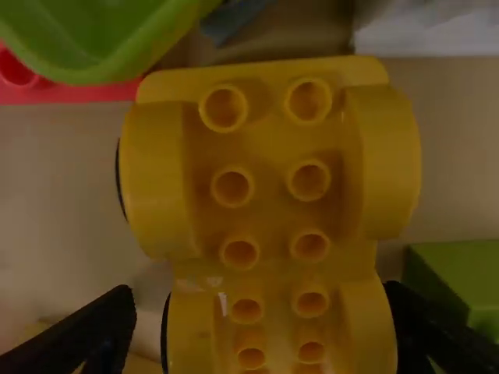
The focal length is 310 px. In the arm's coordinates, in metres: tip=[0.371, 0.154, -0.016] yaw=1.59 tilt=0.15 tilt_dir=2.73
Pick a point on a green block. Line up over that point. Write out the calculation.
Green block: at (460, 273)
Spot straight below the gripper: (257, 300)
Offset right in the image ≈ 0.054 m
Offset up in the image ≈ 0.015 m
Image right, in the arm's axes = (cos(yaw), sin(yaw)) = (cos(1.59), sin(1.59)) = (-0.019, 1.000)
Image up, in the arm's axes = (-sin(yaw), cos(yaw)) = (-1.000, -0.019)
Move = offset right × image right + offset up × image up = 0.054 × (-0.019, 1.000) + 0.015 × (-1.000, -0.019) = (-0.016, 0.054) m
Goal = tip + move = (0.371, 0.154) + (-0.016, 0.054) = (0.355, 0.208) m
Length of the move = √((-0.016)² + 0.054²) = 0.056 m
Lined up before moving (within 0.02 m)? 0.056 ≥ 0.02, so no
